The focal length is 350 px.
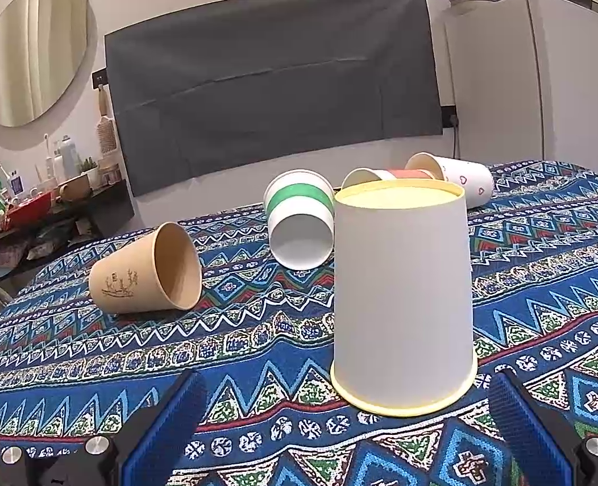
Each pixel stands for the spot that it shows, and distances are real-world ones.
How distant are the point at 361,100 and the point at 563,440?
1.23 metres

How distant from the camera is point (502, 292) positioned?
20.7 cm

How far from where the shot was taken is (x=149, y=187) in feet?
3.72

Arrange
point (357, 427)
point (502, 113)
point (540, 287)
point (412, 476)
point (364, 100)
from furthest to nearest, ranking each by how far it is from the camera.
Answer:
point (364, 100)
point (502, 113)
point (540, 287)
point (357, 427)
point (412, 476)

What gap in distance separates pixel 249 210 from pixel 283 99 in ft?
2.34

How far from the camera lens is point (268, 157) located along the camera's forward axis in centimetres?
116.5

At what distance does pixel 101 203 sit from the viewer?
0.91 metres

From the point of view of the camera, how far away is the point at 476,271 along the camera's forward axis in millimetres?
238

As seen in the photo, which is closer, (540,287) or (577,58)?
(540,287)

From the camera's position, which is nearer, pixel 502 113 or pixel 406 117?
pixel 502 113

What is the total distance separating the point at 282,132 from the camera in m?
1.15

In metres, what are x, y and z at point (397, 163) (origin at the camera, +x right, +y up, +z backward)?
(0.356, 0.300, -1.245)

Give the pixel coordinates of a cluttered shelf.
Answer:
(38, 210)

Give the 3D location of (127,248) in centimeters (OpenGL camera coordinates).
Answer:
(-13.8, -0.1, -25.8)

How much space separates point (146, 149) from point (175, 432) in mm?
1177

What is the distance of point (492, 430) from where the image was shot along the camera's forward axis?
0.11m

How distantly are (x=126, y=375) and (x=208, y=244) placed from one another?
23.6 centimetres

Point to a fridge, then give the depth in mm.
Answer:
(534, 86), 764 mm

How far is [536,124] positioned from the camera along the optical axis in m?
0.81
